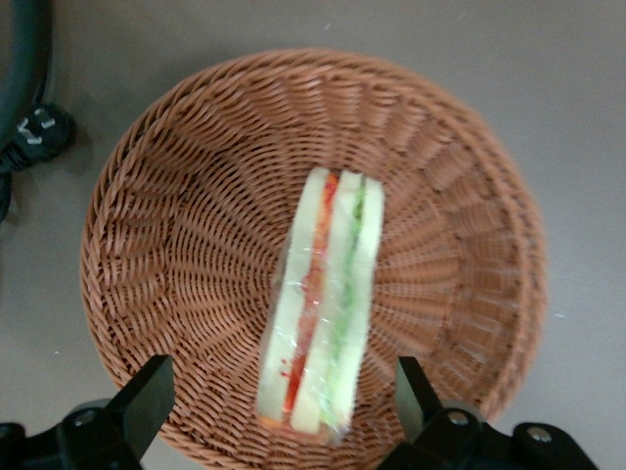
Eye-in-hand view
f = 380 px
Can you tell me which is farther away, pixel <241, 306> or the sandwich? Write None for anything that's not in the picture.

Pixel <241, 306>

Point to the basket. Write None for anything that's not in the picture.

<175, 196>

Give the depth of pixel <558, 64> relative to the camera. A rough figure will do. Don't use digits.

Twenty-five centimetres

